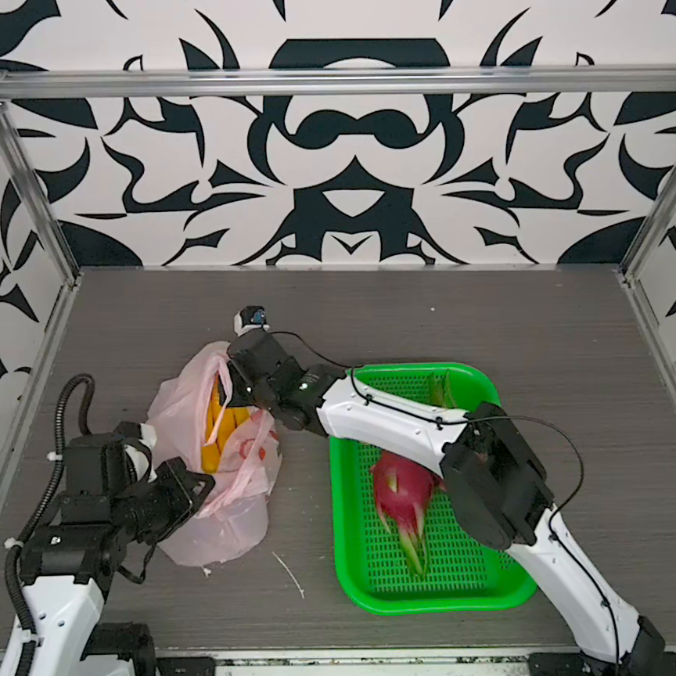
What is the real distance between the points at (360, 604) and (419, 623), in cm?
11.9
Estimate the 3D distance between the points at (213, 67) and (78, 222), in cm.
44.9
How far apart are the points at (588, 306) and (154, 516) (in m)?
0.945
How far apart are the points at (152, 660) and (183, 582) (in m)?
0.167
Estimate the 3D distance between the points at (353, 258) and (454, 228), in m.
0.219
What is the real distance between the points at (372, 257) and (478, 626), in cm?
73.0
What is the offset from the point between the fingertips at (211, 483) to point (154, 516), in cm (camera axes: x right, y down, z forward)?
-4.2, 0.6, -12.5
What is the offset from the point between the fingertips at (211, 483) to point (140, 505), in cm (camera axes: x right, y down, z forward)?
-5.5, -1.0, -13.6
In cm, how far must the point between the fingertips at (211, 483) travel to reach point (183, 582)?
16.8
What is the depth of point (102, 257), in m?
1.267
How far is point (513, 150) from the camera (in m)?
1.081
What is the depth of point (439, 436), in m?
0.605
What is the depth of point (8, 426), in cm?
106.3
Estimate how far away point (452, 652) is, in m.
0.789
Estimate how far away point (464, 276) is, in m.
1.277
